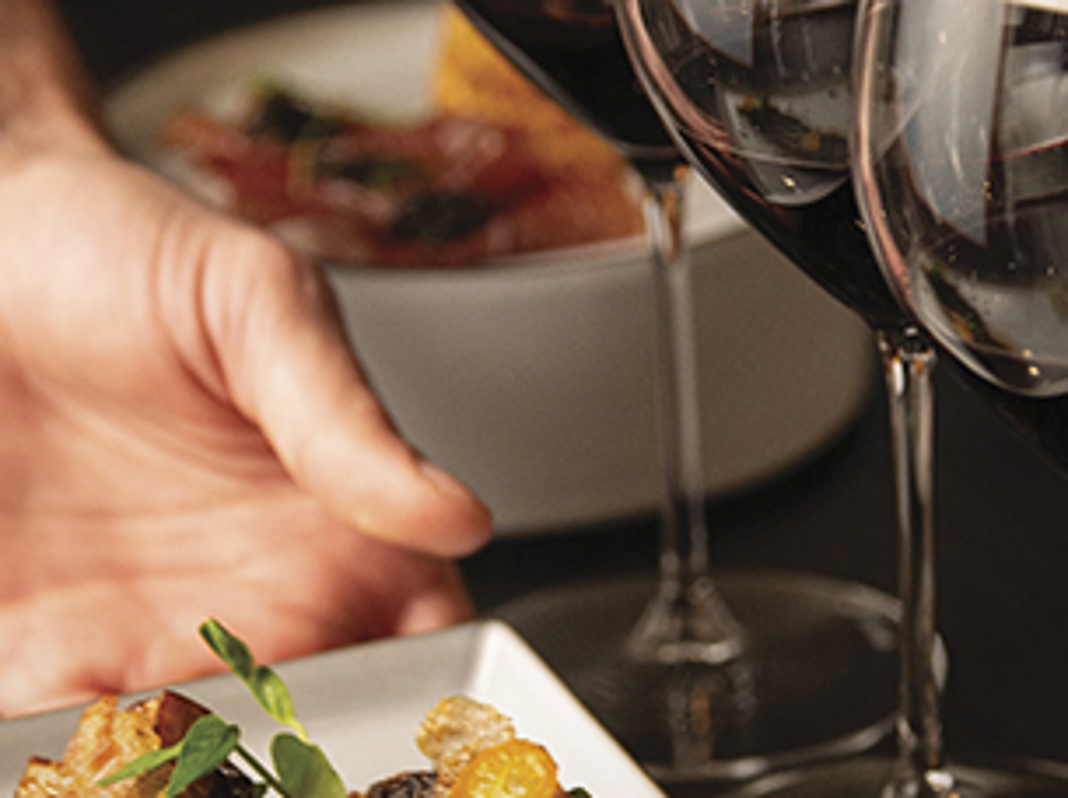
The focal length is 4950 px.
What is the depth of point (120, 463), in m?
1.039
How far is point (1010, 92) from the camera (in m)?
0.721
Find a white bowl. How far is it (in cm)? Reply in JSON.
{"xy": [548, 313], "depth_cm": 100.1}
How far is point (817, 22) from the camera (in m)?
0.801
